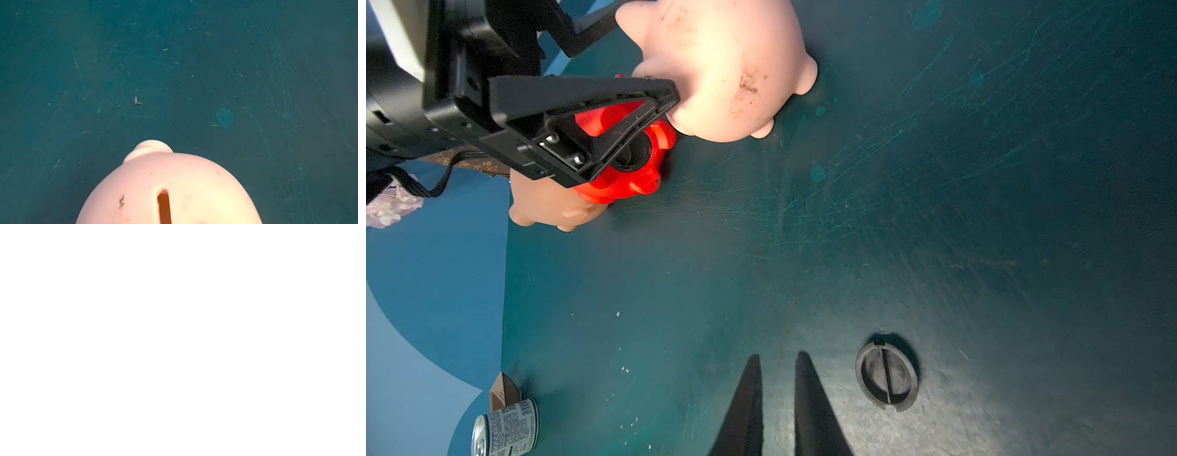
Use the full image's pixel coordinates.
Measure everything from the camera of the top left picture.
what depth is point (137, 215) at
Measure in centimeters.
10.4 cm
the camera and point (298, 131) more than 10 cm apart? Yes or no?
yes
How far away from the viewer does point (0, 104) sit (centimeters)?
24.3 cm
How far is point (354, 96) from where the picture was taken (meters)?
0.237 m
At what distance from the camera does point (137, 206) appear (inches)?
4.2 in
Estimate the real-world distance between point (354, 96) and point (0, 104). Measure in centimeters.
31.0 cm
